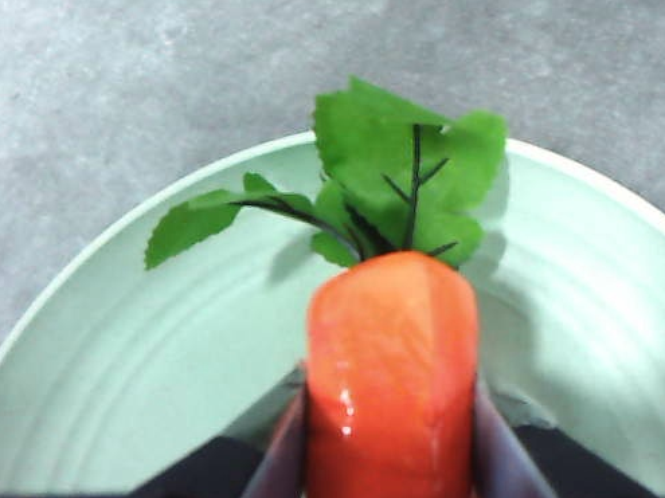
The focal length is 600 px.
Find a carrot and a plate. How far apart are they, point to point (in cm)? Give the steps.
Carrot: at (394, 322), depth ≈ 11.1 cm
Plate: at (614, 320), depth ≈ 14.2 cm
Gap in the image plane ≈ 5.2 cm
Depth gap = 14.2 − 11.1 = 3.1 cm
Straight-line distance = √(gap in the image plane² + depth gap²) = √(5.2² + 3.1²) = 6.1 cm
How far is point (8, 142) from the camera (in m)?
0.242
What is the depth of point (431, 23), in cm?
20.9
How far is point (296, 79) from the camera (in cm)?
21.5
